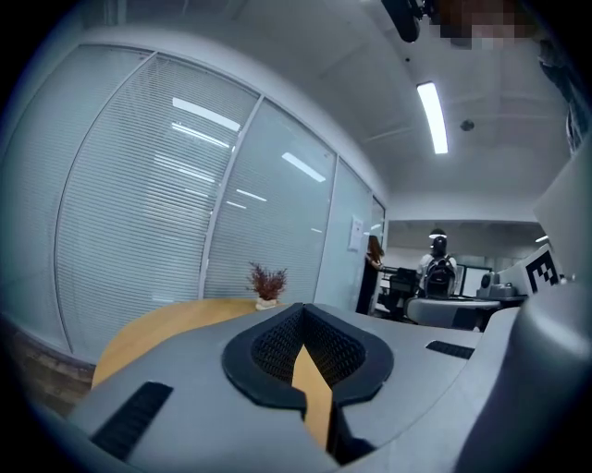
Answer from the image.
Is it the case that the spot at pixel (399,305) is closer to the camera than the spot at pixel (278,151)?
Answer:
no
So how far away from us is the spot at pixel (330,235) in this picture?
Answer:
around 1.48 m
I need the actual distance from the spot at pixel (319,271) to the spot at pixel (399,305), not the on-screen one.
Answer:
around 1.54 m
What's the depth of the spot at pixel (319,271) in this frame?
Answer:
around 1.40 m
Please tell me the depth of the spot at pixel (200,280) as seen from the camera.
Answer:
around 0.72 m
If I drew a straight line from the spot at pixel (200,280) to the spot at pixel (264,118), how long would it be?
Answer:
around 1.28 m
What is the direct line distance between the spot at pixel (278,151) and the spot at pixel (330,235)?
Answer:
around 0.96 m
